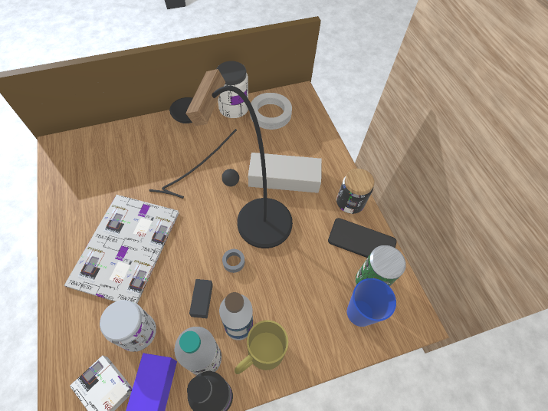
Distance of the bottle near x=236, y=315 relative to the surface at x=158, y=409? Answer: Approximately 20.7 centimetres
Does the camera see the surface at x=116, y=265 from a shorter distance than the bottle near x=236, y=315? (yes/no) Answer: No
Find the depth of the box near x=101, y=389. Answer: Approximately 62.1 centimetres
What's the distance to the surface at x=158, y=409 from the camera position? Answer: Approximately 58.8 centimetres
depth check: the can near x=382, y=265 vs the surface at x=70, y=45, which is farther Answer: The surface at x=70, y=45
Less than 30 centimetres from the camera: is that where the surface at x=223, y=314 is? (yes/no) Answer: No
